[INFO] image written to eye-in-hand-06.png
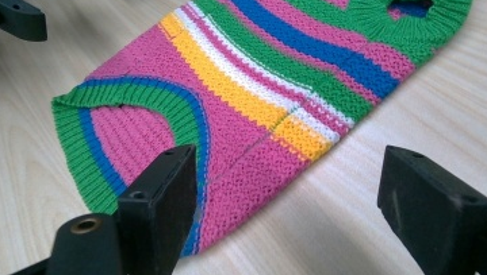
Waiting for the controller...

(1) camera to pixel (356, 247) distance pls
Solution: In this image, the depth of pixel (356, 247) is roughly 12.7 centimetres.
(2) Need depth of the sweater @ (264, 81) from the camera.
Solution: The sweater @ (264, 81) appears at a camera distance of 17.5 centimetres.
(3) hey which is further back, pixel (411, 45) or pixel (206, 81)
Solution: As for pixel (411, 45) and pixel (206, 81), the farther away is pixel (206, 81).
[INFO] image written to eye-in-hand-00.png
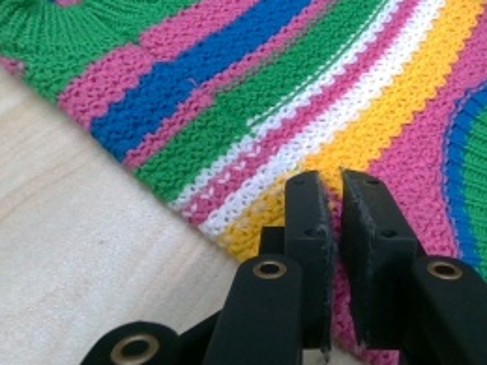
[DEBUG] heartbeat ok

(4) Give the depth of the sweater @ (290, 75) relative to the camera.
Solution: The camera sees the sweater @ (290, 75) at a depth of 13.1 centimetres.
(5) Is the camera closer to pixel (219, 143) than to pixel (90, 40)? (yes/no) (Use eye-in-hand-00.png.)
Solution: Yes
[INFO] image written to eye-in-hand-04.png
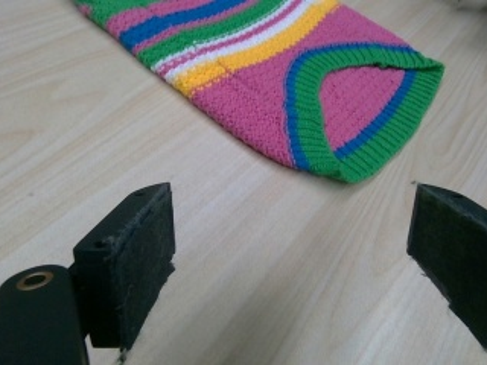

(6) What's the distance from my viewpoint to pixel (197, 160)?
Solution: As far as I can tell, pixel (197, 160) is 17.0 centimetres from the camera.
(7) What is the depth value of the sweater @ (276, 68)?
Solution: The sweater @ (276, 68) sits 20.9 centimetres from the camera.
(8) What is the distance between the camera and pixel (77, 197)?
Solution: The z-distance from the camera to pixel (77, 197) is 15.2 centimetres.
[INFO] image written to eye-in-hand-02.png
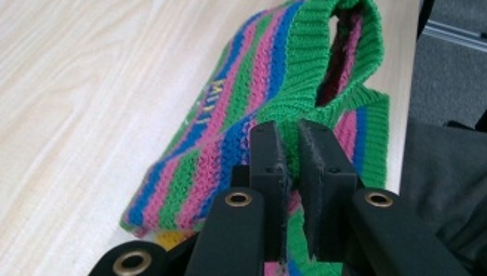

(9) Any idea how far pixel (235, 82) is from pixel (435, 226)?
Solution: A string stretched from pixel (235, 82) to pixel (435, 226) would measure 25.1 centimetres.
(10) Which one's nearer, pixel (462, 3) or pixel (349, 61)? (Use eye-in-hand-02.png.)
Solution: Measured from the camera, the closer of pixel (462, 3) and pixel (349, 61) is pixel (349, 61).
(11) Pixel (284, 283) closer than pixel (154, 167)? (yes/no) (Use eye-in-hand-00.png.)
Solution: Yes
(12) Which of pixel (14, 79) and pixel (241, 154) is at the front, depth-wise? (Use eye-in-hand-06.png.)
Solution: Of pixel (241, 154) and pixel (14, 79), the one nearer the lens is pixel (241, 154).
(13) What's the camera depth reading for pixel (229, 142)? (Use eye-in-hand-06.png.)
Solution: From the lens, pixel (229, 142) is about 16.2 centimetres away.
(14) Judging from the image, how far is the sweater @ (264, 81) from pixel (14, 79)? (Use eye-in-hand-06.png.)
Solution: The distance from the sweater @ (264, 81) to pixel (14, 79) is 22.0 centimetres.
